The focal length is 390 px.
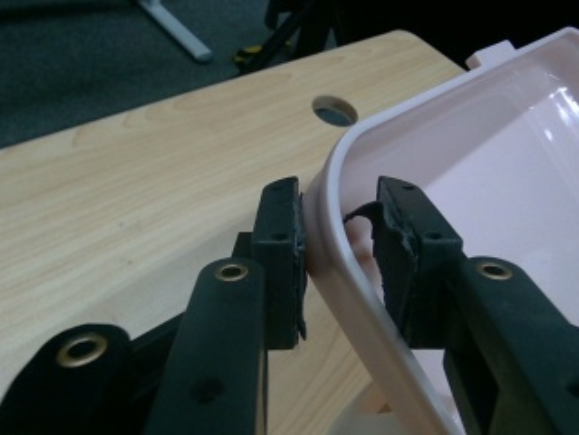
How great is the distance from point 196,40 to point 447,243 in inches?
62.03

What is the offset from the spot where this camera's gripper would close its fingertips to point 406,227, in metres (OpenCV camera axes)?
(0.012, -0.005, -0.023)

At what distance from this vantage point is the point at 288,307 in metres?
0.09

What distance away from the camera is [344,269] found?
94 millimetres

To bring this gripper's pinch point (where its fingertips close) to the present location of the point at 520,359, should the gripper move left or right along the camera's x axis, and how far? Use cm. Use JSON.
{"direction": "right", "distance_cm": 1.7}

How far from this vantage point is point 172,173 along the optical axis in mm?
307

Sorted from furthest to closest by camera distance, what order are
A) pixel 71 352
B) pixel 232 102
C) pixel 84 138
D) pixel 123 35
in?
pixel 123 35 > pixel 232 102 > pixel 84 138 > pixel 71 352

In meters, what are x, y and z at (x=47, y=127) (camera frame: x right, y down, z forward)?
(-0.672, -0.250, 1.125)

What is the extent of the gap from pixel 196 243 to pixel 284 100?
18.9 centimetres

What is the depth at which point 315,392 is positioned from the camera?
9.19 inches

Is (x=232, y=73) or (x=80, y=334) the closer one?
(x=80, y=334)

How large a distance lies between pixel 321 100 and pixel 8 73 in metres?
1.22

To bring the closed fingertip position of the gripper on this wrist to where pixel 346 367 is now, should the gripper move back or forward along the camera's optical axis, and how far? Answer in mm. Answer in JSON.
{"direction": "forward", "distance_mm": 133}

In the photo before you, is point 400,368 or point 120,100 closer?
point 400,368

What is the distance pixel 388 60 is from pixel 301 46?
107.2 centimetres

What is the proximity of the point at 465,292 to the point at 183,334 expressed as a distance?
0.05 meters

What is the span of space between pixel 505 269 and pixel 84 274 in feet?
0.79

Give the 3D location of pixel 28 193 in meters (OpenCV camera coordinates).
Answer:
(-0.174, -0.016, 0.270)

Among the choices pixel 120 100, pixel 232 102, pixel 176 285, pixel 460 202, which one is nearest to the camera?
pixel 460 202

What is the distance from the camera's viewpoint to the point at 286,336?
87 millimetres

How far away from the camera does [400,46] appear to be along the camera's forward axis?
52.3cm

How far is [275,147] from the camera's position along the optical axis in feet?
1.15

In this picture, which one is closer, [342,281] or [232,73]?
[342,281]

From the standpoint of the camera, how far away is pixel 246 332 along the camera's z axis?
0.201ft

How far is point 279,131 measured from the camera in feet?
1.19

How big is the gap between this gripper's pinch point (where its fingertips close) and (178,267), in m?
0.17

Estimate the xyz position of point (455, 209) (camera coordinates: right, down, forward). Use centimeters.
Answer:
(8.1, -0.4, 18.7)
